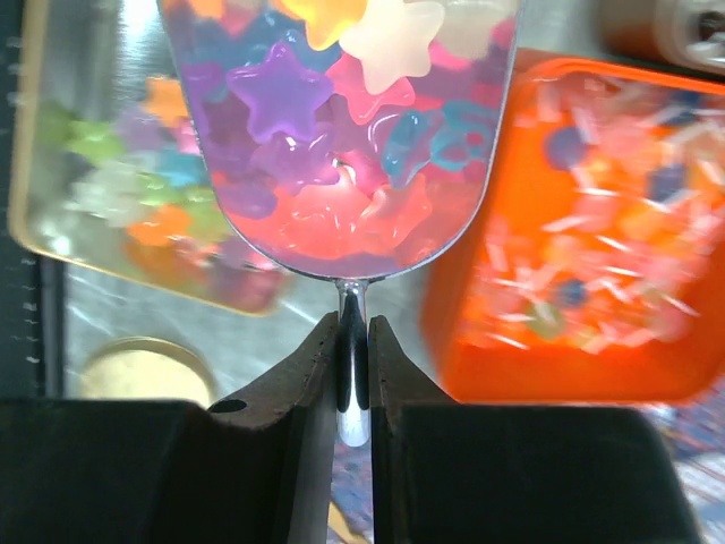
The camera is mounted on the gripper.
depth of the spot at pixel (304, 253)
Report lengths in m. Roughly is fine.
0.11 meters

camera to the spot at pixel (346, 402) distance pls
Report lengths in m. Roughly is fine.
0.12 meters

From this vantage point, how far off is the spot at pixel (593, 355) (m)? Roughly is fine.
0.31 meters

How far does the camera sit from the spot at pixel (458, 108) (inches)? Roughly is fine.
4 inches

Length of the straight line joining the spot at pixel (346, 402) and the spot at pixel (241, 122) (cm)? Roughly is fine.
8 centimeters

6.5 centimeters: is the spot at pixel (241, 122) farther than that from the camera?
yes

